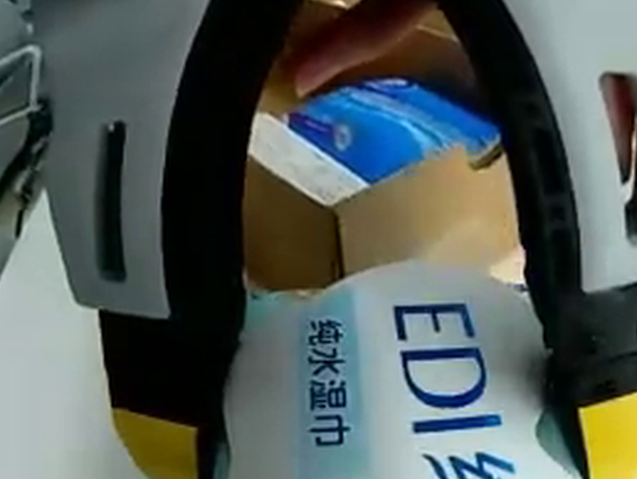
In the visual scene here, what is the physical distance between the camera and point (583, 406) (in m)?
0.08

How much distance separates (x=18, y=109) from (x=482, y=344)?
1.98m

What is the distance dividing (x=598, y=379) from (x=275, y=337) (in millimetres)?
66

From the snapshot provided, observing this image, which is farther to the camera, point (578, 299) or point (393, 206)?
point (393, 206)

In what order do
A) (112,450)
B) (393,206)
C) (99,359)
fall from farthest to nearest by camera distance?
(99,359)
(112,450)
(393,206)

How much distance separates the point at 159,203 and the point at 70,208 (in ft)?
0.06

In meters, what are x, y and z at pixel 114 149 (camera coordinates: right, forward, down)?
(-0.034, 0.081, -0.016)

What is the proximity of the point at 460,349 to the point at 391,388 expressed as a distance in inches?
0.69

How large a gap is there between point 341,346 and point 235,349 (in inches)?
0.91

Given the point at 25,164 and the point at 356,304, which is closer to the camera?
the point at 356,304

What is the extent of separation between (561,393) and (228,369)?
66mm

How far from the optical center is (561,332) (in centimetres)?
7.4

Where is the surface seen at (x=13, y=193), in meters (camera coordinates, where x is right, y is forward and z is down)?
(-1.292, 1.947, -0.273)

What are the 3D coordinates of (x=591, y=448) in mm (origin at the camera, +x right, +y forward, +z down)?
(48, 78, 36)

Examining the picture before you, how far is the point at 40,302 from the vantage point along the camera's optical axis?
0.954 ft

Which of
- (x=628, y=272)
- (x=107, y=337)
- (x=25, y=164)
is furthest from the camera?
(x=25, y=164)

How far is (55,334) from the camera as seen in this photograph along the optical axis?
0.27 meters

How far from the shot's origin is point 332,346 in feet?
0.34

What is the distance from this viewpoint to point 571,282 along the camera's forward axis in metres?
0.07

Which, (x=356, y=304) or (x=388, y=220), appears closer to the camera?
(x=356, y=304)

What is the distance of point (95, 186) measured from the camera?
8.0 cm

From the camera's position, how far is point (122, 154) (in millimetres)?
82

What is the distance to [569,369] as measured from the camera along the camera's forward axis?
7.5cm
